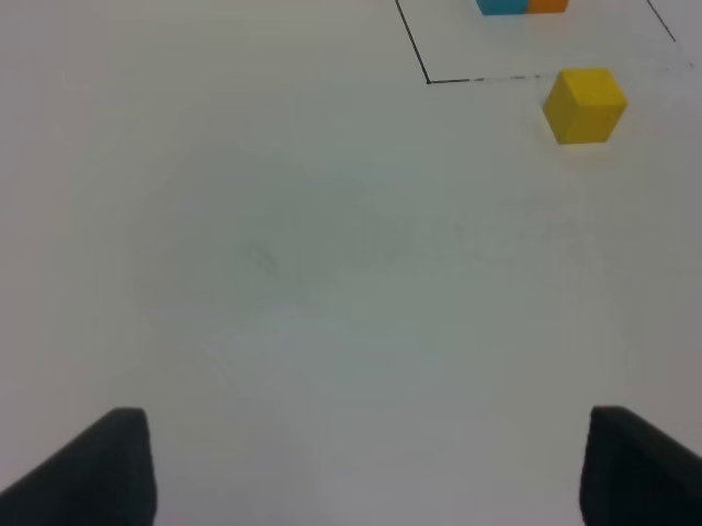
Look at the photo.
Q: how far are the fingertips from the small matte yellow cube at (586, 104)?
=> 41.3 cm
